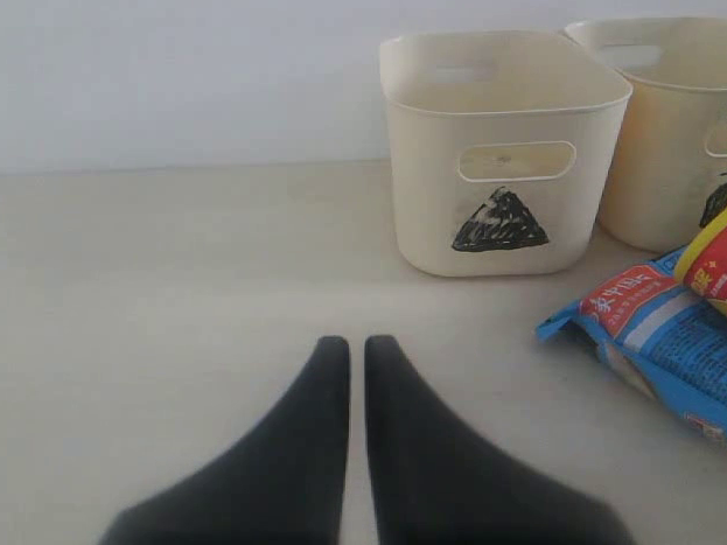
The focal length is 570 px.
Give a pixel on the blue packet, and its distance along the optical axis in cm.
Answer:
(666, 344), 31.4 cm

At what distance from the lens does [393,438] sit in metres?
0.076

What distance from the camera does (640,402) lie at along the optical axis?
35.7 cm

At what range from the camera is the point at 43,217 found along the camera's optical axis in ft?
1.878

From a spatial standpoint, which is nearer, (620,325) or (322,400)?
(322,400)

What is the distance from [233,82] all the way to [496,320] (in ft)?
1.285

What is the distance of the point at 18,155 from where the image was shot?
0.666 metres

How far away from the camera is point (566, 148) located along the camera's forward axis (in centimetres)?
39.9

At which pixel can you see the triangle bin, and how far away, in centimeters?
(503,154), 43.8 centimeters

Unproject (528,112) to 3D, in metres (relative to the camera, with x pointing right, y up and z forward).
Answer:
(0.105, 0.102, 0.365)

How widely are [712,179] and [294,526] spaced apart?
467 mm

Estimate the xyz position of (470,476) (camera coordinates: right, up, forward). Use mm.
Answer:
(12, -22, 64)

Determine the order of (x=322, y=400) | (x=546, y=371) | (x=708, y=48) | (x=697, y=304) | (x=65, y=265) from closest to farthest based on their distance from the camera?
(x=322, y=400) → (x=697, y=304) → (x=546, y=371) → (x=65, y=265) → (x=708, y=48)

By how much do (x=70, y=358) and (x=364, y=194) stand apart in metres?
0.318

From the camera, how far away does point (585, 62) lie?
0.463 m

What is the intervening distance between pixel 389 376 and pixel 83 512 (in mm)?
279

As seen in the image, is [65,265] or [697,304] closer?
[697,304]

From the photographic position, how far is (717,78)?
0.557 meters

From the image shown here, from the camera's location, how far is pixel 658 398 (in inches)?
12.26
